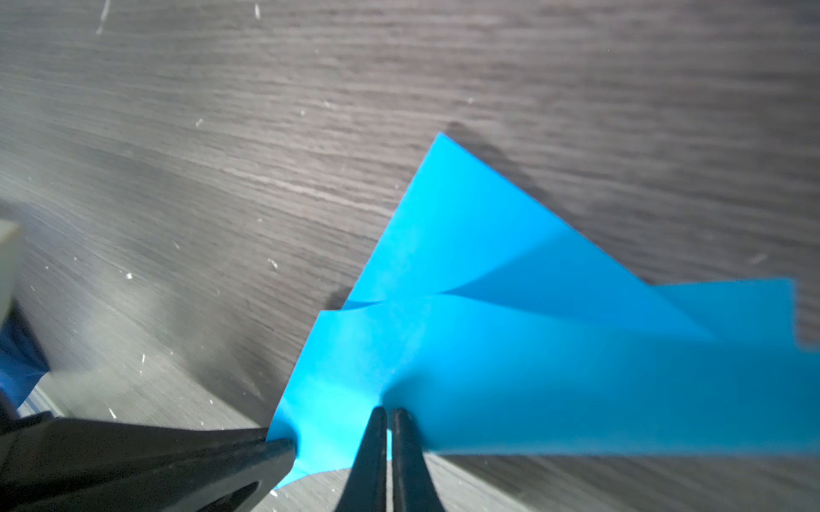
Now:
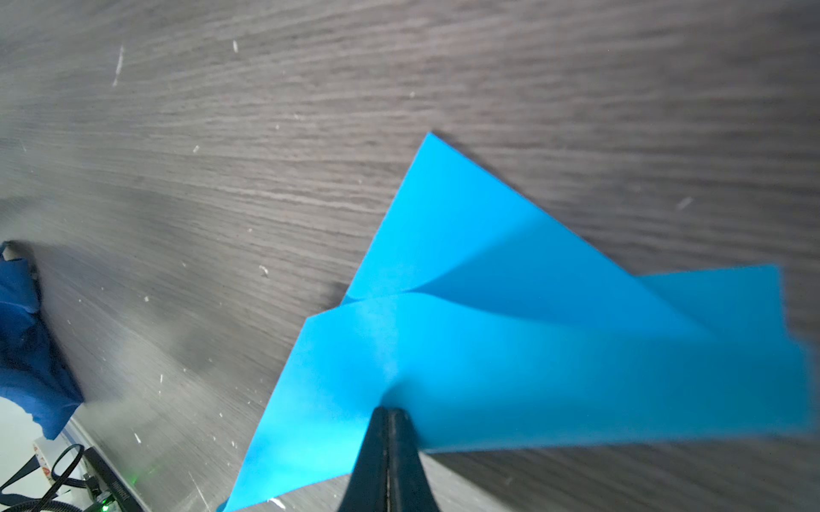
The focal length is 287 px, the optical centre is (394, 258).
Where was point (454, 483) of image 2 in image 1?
[463, 491]
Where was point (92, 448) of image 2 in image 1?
[60, 416]
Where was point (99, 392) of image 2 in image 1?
[68, 363]
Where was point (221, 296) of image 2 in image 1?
[219, 284]
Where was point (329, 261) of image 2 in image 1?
[350, 264]
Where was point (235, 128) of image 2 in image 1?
[251, 106]
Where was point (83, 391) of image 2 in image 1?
[48, 360]
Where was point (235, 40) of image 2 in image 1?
[257, 4]
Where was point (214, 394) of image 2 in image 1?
[204, 381]
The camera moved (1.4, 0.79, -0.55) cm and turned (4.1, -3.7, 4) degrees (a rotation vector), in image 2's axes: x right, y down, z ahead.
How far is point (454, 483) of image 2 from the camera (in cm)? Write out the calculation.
In image 1: (463, 491)
Lens distortion: small, but non-square pixels can throw off triangulation
Estimated depth ≈ 9.1 cm
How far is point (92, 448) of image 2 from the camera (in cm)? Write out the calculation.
In image 1: (60, 416)
Lens distortion: small, but non-square pixels can throw off triangulation
Estimated depth ≈ 37.1 cm
